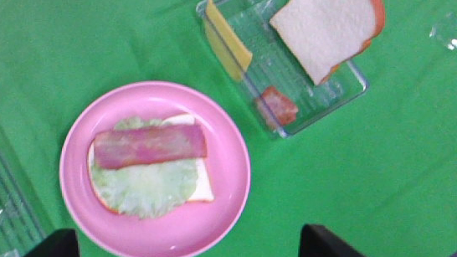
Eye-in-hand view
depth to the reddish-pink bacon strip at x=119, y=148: 45.1 centimetres
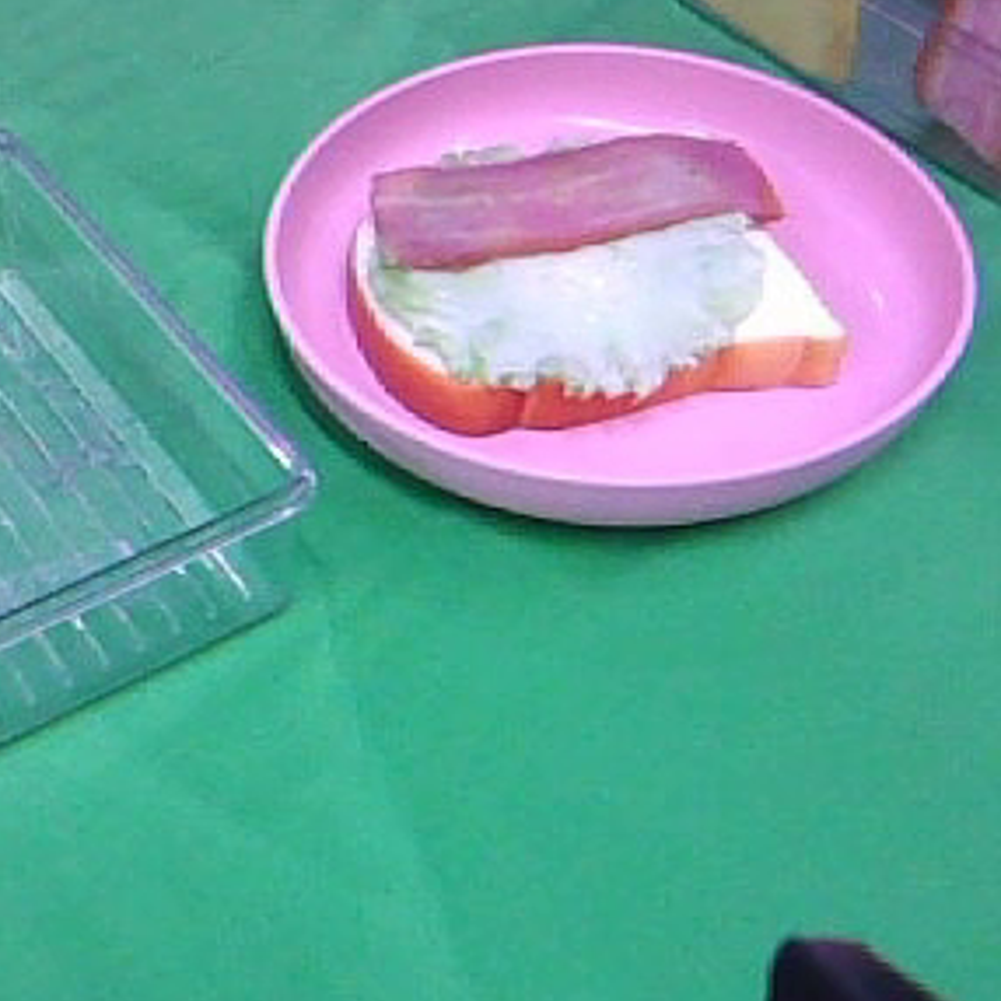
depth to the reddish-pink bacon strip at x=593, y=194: 53.6 centimetres
